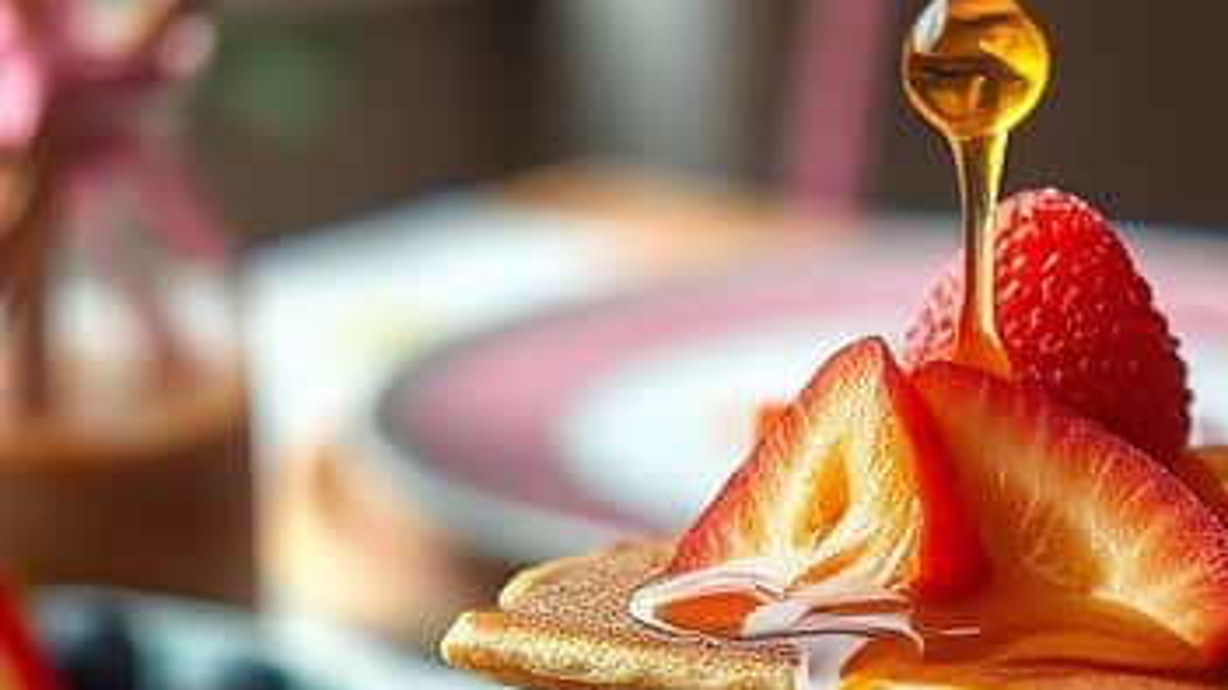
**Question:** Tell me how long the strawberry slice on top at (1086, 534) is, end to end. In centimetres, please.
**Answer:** Approximately 3.4 centimetres.

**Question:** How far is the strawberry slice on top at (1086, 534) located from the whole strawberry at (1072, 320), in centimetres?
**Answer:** The distance is about 2.1 centimetres.

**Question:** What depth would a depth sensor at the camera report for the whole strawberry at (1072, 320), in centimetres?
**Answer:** 48.0 centimetres from the camera.

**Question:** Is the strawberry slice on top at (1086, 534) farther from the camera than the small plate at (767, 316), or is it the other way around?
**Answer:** The small plate sits farther back.

